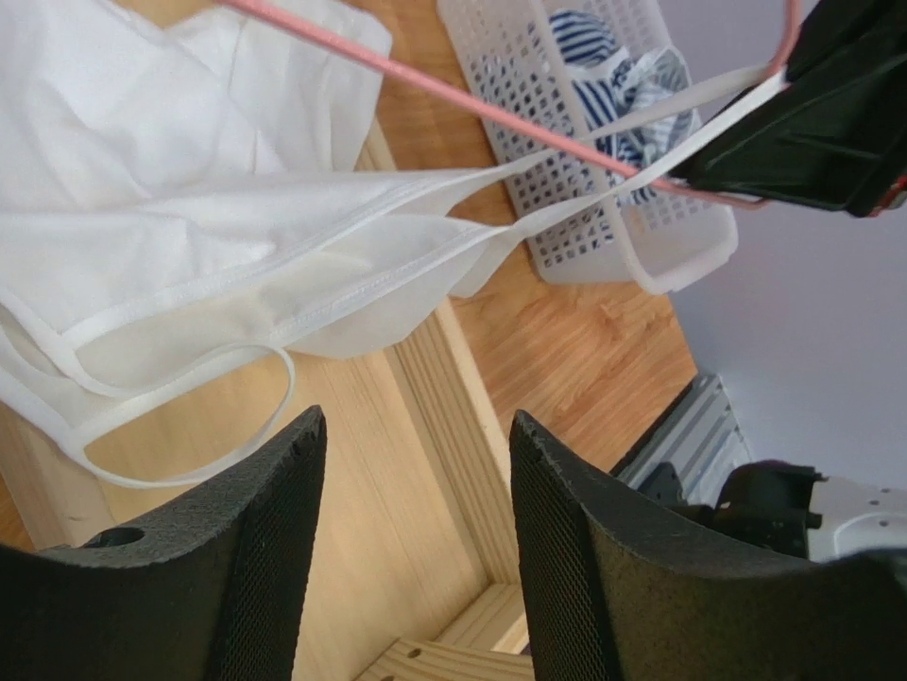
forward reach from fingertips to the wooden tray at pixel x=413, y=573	5.0cm
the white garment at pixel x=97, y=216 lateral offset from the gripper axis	12.4cm left
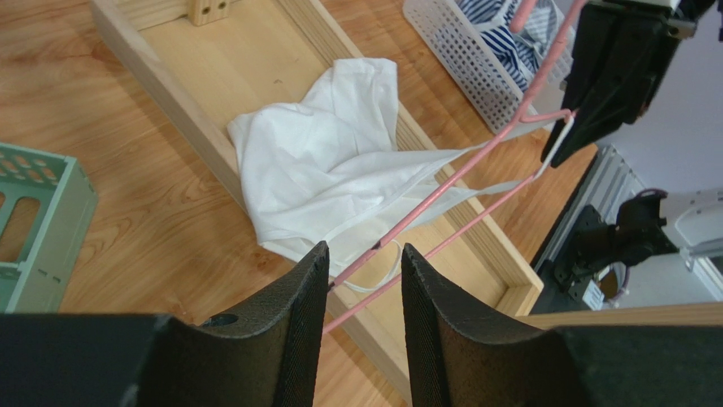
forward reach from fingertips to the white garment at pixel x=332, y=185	19.9cm
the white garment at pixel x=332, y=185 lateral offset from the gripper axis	3.9cm left
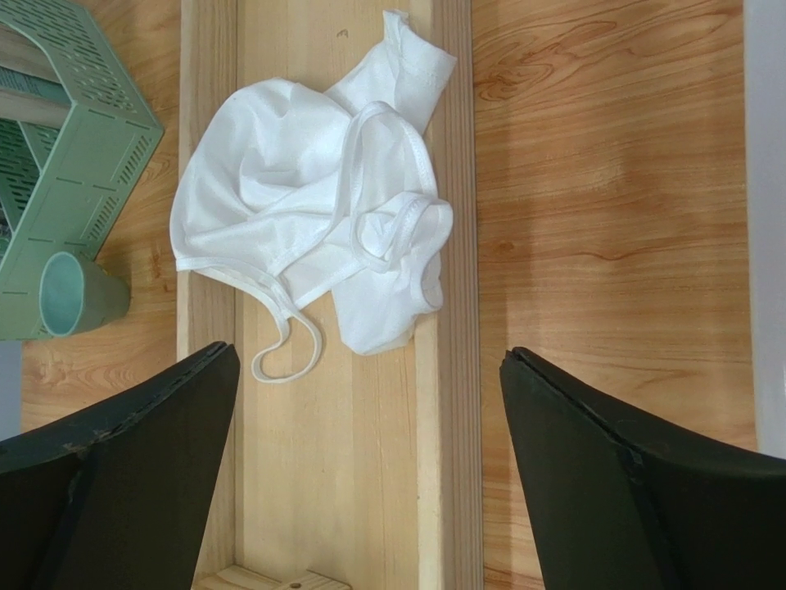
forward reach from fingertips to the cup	23.4cm
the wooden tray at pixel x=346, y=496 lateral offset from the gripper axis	1.4cm left
